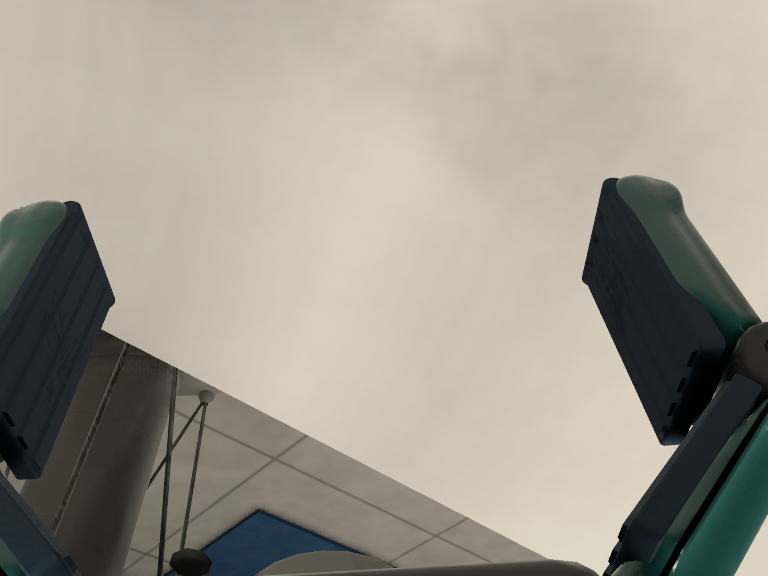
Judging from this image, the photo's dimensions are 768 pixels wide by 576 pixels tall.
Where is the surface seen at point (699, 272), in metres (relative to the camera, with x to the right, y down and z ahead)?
(0.049, -0.002, 0.106)

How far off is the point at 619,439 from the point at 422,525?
160.5 cm

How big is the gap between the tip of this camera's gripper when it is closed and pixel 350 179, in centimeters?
21.3

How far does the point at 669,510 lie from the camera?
77mm

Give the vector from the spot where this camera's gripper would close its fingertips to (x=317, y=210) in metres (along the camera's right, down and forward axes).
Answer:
(-0.027, -0.030, 0.219)

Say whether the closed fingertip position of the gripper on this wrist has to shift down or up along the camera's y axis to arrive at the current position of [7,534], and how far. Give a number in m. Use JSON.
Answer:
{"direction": "down", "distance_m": 0.037}

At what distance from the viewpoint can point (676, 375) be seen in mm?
103

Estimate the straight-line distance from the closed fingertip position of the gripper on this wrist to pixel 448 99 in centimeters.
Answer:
20.2

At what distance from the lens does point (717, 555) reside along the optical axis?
8.0 centimetres

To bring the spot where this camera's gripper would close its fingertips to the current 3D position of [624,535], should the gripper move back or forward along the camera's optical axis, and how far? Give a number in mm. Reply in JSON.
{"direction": "back", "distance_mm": 57}

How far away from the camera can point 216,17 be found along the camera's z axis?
0.289m

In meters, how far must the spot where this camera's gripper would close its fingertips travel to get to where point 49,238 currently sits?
0.053

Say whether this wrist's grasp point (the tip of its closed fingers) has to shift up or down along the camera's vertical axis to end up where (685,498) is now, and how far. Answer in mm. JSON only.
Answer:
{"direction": "down", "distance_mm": 34}

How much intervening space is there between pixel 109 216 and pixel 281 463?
58.94 inches

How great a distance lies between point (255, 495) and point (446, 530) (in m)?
0.577

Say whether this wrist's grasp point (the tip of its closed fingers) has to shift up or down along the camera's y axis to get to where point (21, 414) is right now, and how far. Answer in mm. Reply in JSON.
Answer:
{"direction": "down", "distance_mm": 29}

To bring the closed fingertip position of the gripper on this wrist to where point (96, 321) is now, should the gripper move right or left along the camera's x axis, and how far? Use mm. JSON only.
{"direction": "left", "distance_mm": 47}

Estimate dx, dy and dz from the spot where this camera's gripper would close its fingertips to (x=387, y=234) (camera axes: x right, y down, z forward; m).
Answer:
(0.009, -0.019, 0.231)

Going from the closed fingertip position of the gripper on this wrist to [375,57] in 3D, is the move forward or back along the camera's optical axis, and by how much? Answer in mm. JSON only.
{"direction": "forward", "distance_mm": 168}

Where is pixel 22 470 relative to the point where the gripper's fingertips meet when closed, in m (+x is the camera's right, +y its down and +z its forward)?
(-0.049, 0.038, -0.029)
